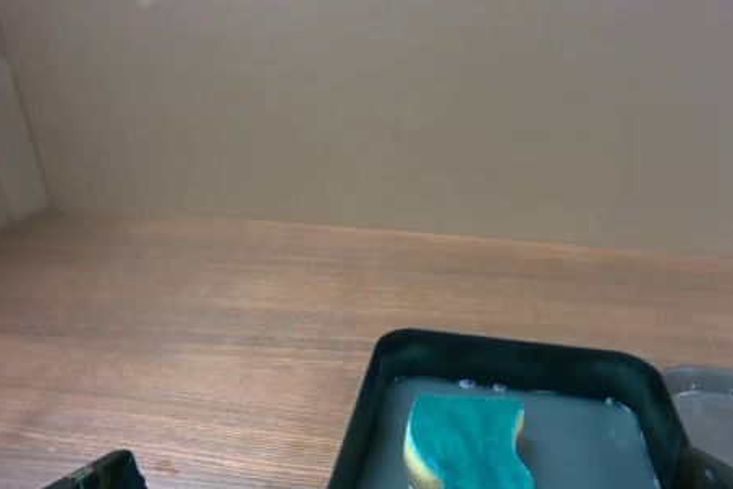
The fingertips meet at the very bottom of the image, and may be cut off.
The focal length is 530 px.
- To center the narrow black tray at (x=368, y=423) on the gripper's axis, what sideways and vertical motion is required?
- 2.5 centimetres left, 14.5 centimetres down
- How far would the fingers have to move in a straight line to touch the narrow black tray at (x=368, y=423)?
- About 23.9 centimetres
